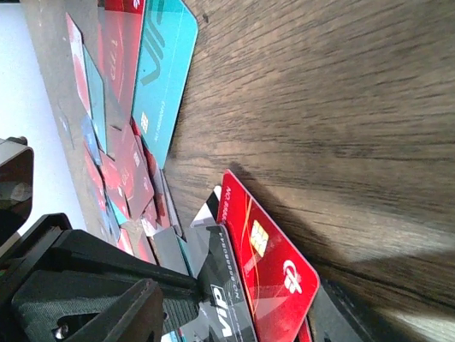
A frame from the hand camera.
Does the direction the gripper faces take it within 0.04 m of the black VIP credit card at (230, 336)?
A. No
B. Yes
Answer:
A.
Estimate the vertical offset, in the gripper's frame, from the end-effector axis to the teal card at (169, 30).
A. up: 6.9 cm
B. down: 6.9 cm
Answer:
A.
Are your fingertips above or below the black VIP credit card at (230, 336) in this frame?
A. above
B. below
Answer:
A.
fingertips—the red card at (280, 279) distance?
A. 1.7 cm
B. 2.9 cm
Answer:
A.
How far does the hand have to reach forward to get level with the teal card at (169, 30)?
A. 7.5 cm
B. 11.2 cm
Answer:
A.
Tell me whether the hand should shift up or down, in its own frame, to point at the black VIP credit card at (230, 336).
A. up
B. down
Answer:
B.
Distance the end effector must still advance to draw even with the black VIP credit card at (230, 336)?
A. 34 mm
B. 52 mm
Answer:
A.
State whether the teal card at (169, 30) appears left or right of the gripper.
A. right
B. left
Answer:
B.
